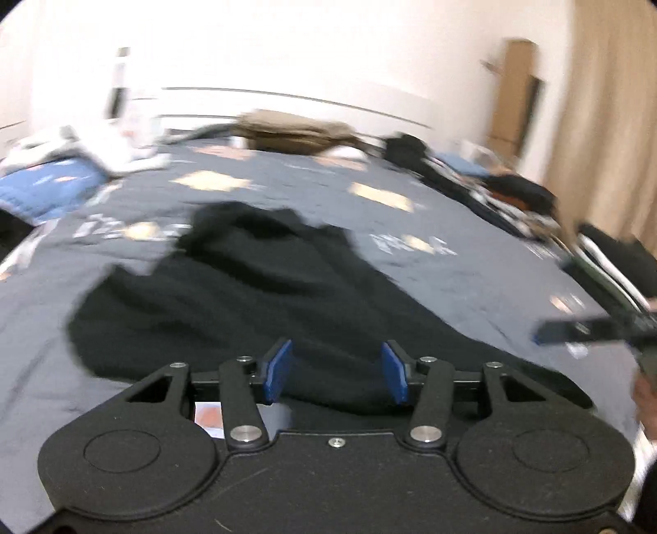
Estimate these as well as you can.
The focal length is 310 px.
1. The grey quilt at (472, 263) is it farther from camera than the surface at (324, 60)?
nope
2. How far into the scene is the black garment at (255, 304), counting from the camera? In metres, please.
0.310 meters
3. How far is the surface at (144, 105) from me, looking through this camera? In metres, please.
1.320 meters
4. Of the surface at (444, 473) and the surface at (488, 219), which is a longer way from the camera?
the surface at (488, 219)
